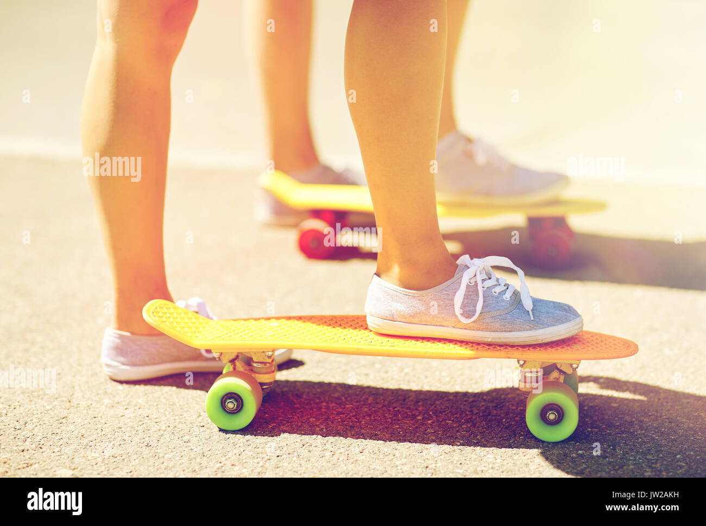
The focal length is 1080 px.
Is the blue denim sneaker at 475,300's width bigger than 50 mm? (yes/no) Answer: Yes
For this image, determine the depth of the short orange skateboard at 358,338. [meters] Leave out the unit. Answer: 1.256
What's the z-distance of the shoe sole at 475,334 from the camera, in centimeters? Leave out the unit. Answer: 123.6
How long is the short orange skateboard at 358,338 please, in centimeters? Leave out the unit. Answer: 55.6
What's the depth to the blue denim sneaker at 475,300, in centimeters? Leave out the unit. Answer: 123.7
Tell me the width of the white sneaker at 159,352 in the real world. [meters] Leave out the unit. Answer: 0.093
